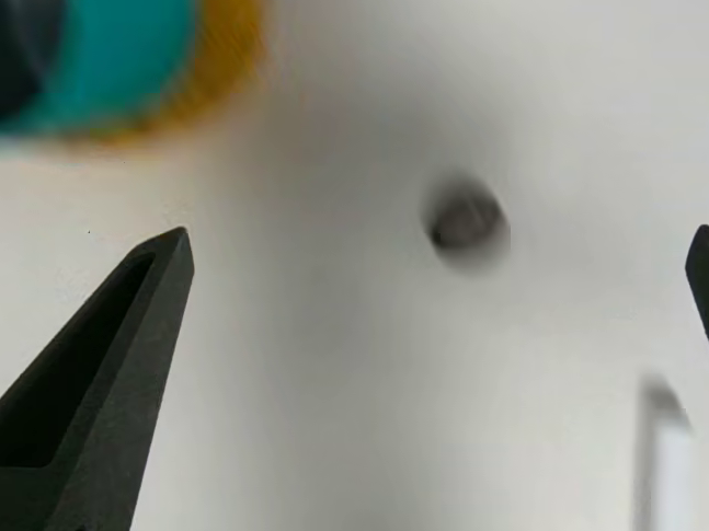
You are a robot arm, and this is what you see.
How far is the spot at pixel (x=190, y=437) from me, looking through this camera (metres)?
0.333 m
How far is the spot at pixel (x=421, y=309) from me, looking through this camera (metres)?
0.327 m
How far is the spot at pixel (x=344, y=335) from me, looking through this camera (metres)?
0.330 m
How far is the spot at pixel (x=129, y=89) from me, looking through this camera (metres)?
0.284 m
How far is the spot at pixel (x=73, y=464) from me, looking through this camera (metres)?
0.075 m
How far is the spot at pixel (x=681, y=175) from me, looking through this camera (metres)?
0.322 m
